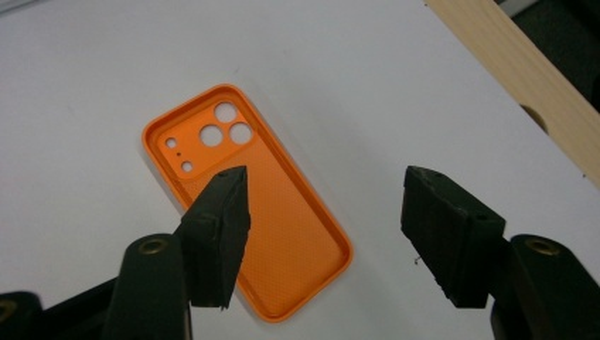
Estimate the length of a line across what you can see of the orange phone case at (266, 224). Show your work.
True size ≈ 15.6 cm
Endpoints: (183, 103), (315, 294)
Apparent size = √((315 - 183)² + (294 - 103)²) = 232 px
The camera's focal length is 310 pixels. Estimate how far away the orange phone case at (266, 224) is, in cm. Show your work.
Distance = focal length · true size / apparent size = 310 · 15.6 / 232 = 20.8 cm
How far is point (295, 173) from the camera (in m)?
0.21
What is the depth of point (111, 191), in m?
0.20
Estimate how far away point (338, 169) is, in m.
0.23
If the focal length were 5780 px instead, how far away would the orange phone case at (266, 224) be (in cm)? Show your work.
Distance = focal length · true size / apparent size = 5780 · 15.6 / 232 = 388.7 cm
